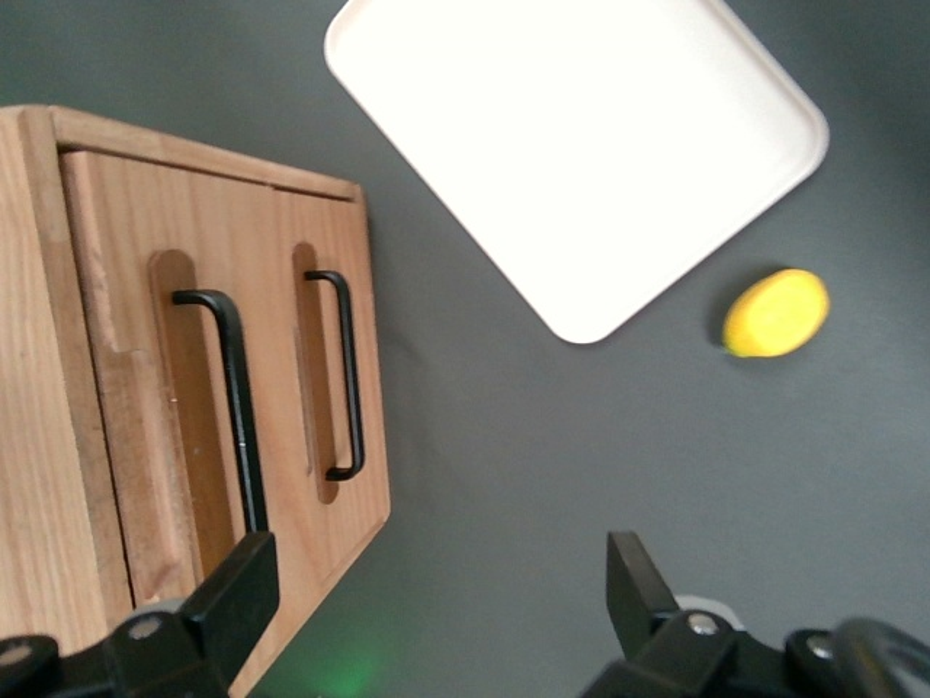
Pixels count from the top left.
If the yellow lemon gets picked up only if it is not farther from the camera than the handle, does the yellow lemon get picked up?
no
Which way, left or right, should the yellow lemon be pushed, as seen from the camera, to bring it to the middle of the picture?
left
A mislabeled point sits on the yellow lemon although it was supposed to mark the handle. Is the mistake an offset to the right or left?
right
If this photo were rotated 180 degrees, which would then sit nearer the top edge, the yellow lemon or the handle?
the handle
Is a rightward sweep from the image centre the one that risks meeting the handle?
no
